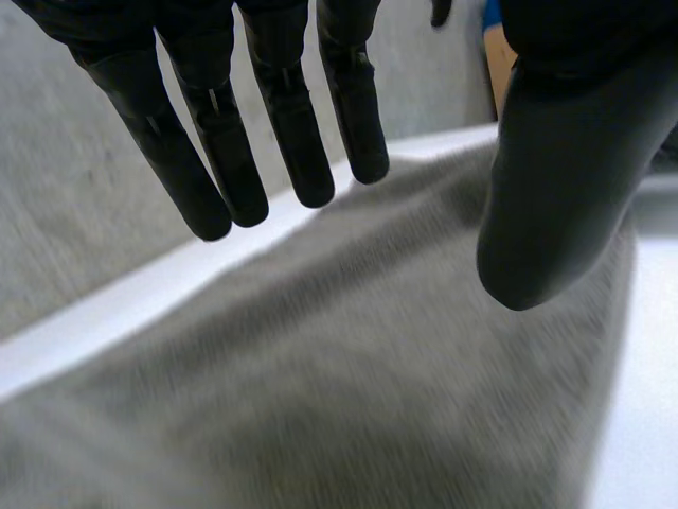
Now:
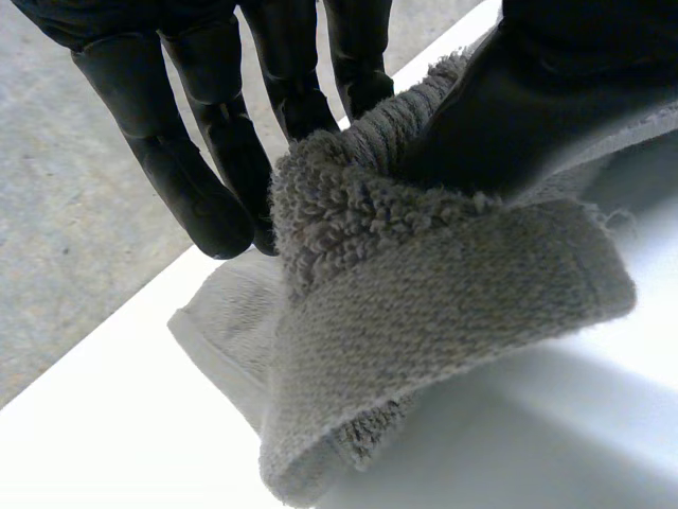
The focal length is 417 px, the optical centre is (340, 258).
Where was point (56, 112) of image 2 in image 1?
out of view
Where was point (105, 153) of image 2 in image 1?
out of view
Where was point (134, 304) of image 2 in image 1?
out of view
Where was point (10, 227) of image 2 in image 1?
out of view
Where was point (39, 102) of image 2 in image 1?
out of view
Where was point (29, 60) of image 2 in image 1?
out of view
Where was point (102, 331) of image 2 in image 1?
out of view
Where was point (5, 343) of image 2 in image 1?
out of view
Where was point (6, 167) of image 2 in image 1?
out of view
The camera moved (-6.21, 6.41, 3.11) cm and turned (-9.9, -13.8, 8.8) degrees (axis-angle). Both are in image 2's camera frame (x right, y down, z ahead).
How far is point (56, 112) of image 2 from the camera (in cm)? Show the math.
Match in image 1: out of view, so can't triangulate
Estimated depth ~ 50.6 cm
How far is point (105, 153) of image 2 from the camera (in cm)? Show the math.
Match in image 1: out of view, so can't triangulate
Estimated depth ~ 53.7 cm
